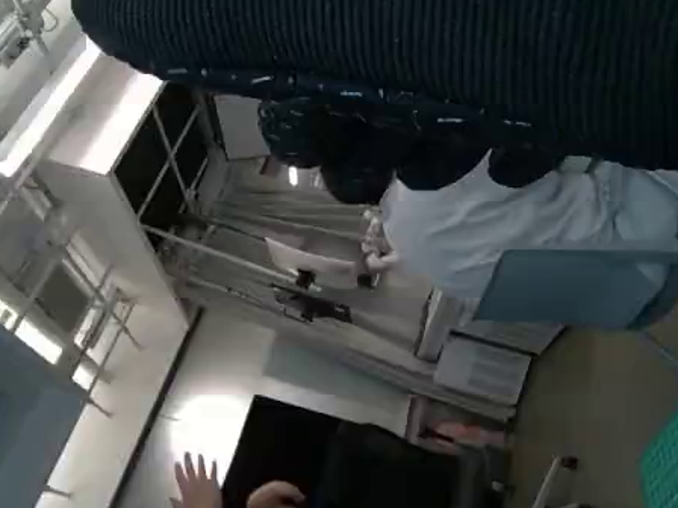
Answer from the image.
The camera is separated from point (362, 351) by 4.48m.
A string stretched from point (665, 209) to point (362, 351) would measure 3.45m.
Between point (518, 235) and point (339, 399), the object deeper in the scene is point (339, 399).
